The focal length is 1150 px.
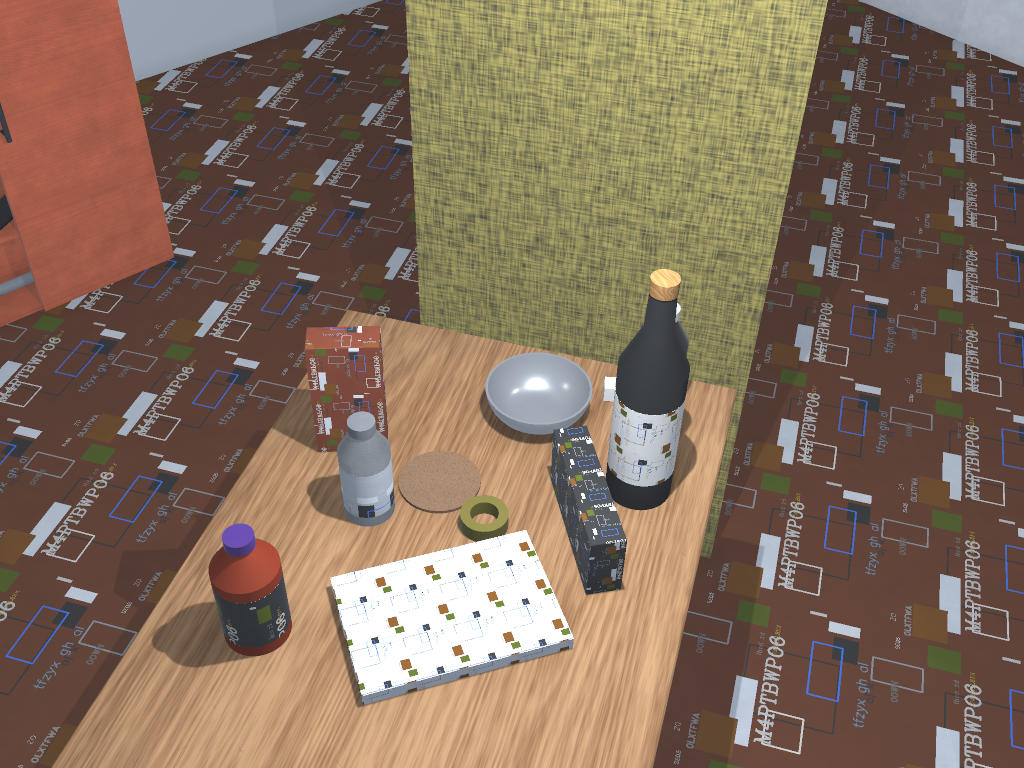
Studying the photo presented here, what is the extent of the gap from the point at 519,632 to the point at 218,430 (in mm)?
1349

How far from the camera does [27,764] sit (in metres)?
1.800

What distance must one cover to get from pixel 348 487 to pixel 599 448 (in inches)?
12.36

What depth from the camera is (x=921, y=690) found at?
192.8 cm

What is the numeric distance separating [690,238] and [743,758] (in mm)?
829

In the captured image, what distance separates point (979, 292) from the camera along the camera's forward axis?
2.744 m

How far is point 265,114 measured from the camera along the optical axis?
3.310m

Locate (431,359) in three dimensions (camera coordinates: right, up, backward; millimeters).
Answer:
(-105, 32, -1493)

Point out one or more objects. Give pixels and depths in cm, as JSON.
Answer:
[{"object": "bottle", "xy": [366, 472], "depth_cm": 122.3}]

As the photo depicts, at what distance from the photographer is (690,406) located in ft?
4.712

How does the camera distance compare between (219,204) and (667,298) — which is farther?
(219,204)

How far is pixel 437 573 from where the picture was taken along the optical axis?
1214 mm

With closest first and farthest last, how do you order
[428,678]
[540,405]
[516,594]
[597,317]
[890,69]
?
[428,678], [516,594], [540,405], [597,317], [890,69]

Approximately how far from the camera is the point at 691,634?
2.003 metres

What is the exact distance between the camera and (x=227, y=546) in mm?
1071

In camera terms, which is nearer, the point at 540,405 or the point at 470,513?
the point at 470,513

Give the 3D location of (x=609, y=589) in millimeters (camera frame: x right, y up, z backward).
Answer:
(103, -218, -1218)

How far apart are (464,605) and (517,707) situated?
122mm
